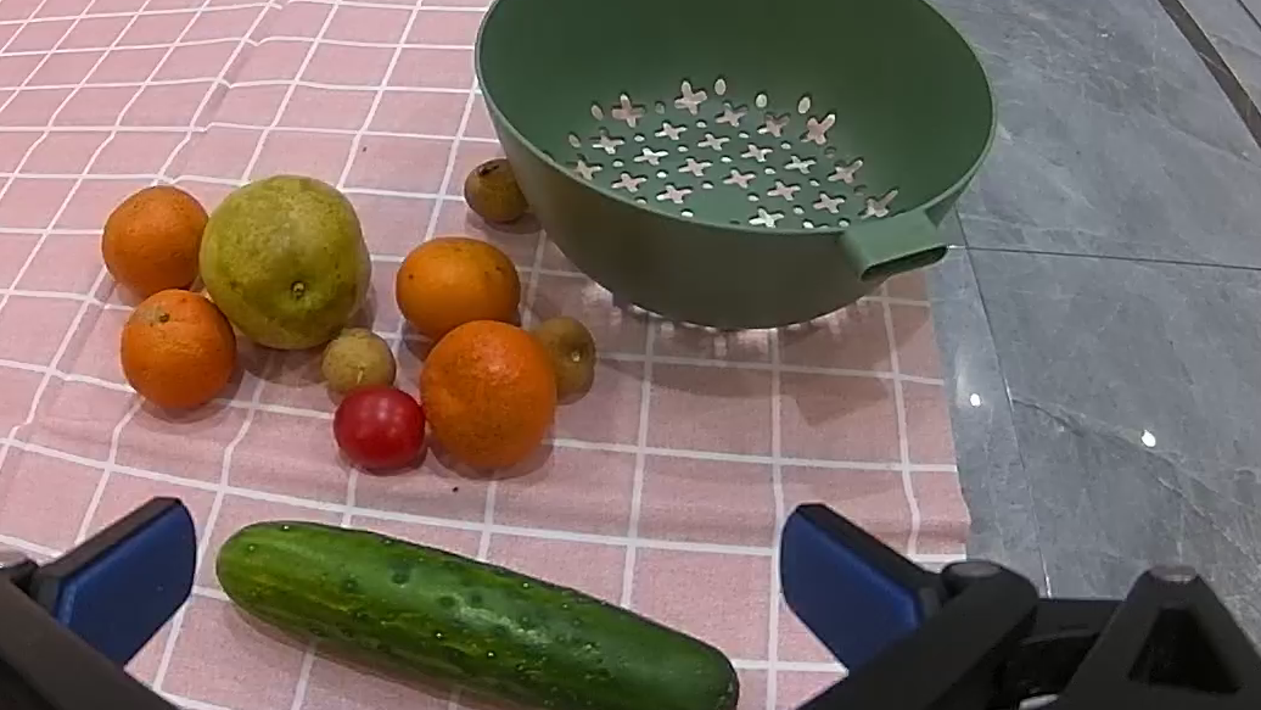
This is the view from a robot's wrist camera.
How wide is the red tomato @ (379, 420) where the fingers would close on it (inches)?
1.2
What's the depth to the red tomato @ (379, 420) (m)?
0.297
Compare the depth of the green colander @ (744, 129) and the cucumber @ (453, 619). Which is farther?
green colander
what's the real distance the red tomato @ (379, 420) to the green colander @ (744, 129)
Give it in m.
0.226
